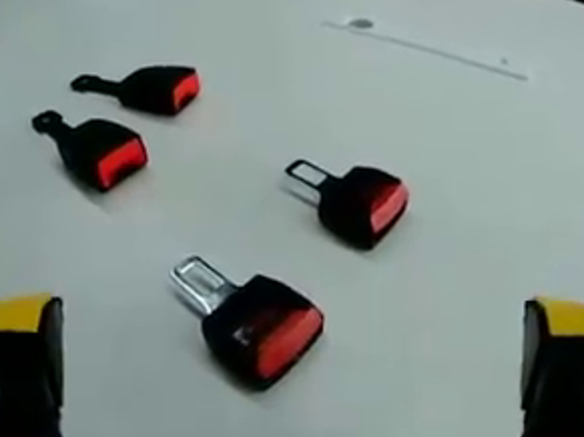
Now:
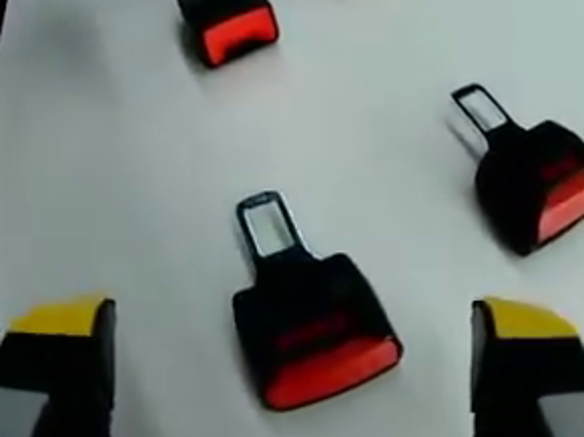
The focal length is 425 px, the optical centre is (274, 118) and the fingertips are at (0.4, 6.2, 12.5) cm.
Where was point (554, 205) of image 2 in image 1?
[377, 210]
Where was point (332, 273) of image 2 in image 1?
[257, 285]
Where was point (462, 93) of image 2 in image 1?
[292, 167]
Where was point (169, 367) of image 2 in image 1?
[167, 393]
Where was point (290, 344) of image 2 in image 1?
[250, 336]
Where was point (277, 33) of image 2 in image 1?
[146, 157]
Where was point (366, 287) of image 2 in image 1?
[283, 286]
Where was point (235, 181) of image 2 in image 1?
[155, 260]
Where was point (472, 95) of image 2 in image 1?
[299, 167]
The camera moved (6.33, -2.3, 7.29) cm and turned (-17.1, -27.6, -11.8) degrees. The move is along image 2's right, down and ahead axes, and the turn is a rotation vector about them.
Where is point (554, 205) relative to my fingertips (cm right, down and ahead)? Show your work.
In image 1: (377, 210)
Lens distortion: too large to triangulate
Depth ≈ 13.5 cm
Right of the camera ≈ 10.7 cm
Down from the camera ≈ 3.4 cm
Offset = (right, down, depth) − fingertips = (10.7, 3.4, 13.5) − (0.4, 6.2, 12.5) = (10.3, -2.8, 1.0) cm
Is that point where the fingertips would close? no
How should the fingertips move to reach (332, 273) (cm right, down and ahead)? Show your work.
In image 1: (257, 285)
Lens distortion: too large to triangulate
Depth ≈ 13.8 cm
Right of the camera ≈ 2.0 cm
Down from the camera ≈ 5.3 cm
Offset = (right, down, depth) − fingertips = (2.0, 5.3, 13.8) − (0.4, 6.2, 12.5) = (1.6, -0.9, 1.3) cm
Is that point where the fingertips would close? maybe
